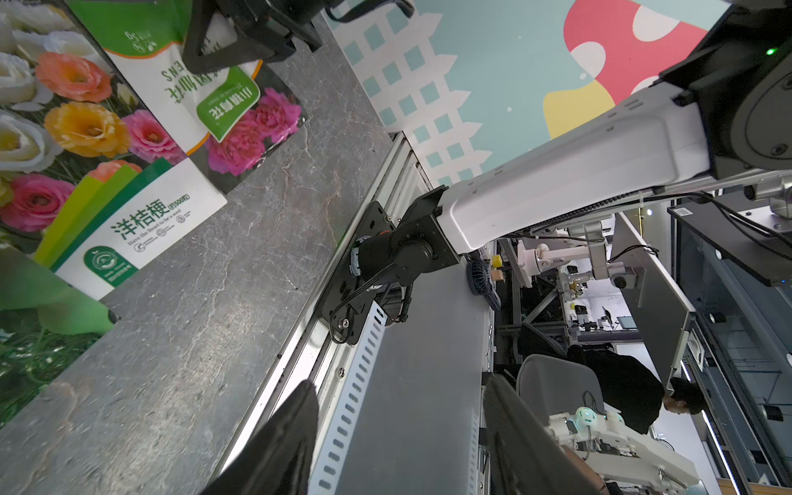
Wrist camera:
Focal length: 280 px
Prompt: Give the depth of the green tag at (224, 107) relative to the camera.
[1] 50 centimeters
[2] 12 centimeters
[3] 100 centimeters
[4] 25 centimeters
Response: 4

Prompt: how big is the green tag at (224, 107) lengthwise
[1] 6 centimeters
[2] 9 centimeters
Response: 1

